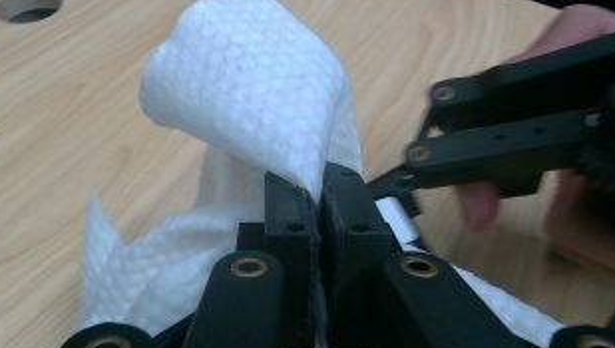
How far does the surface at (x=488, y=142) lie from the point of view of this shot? Maybe 13.2 cm.
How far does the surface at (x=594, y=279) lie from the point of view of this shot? Maybe 21.9 cm.
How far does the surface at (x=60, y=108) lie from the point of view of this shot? Maybe 25.1 cm.
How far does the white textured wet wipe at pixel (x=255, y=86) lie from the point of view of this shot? Maybe 10.0 cm.
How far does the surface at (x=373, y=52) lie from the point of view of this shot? Maybe 31.5 cm.
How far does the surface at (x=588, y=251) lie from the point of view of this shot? Maybe 16.3 cm.
